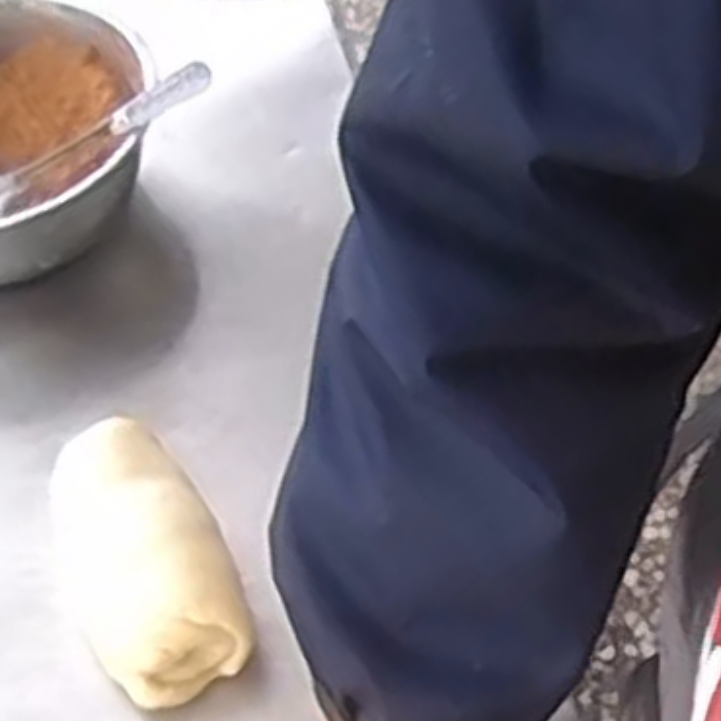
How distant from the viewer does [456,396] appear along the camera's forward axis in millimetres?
336

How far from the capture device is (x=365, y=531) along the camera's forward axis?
370 mm

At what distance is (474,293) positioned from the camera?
13.26 inches

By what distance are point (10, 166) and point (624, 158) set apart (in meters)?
0.474

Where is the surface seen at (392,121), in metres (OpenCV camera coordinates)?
(0.008, -0.056, 0.329)

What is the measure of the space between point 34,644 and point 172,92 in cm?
26.6

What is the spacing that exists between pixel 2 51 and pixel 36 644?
356mm

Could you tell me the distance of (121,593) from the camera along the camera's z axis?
527 mm

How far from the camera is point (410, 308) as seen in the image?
0.338 metres

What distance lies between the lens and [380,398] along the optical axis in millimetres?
358

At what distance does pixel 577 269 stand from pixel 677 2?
0.253 feet

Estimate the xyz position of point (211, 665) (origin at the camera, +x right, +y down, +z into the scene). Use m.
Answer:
(-0.059, 0.121, 0.537)

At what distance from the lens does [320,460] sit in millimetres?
379

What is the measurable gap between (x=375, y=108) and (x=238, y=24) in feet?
1.778

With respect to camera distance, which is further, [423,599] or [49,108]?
[49,108]

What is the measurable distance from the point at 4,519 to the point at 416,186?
0.346 metres

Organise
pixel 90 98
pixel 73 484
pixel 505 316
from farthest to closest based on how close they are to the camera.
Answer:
pixel 90 98
pixel 73 484
pixel 505 316

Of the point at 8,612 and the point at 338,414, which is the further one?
the point at 8,612

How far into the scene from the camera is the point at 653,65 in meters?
0.284

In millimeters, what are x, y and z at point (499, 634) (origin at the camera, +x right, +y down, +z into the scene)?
(37, 73, 364)

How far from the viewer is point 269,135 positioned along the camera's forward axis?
2.549 feet

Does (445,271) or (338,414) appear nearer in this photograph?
(445,271)

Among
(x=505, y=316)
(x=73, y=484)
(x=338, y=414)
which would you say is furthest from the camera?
(x=73, y=484)
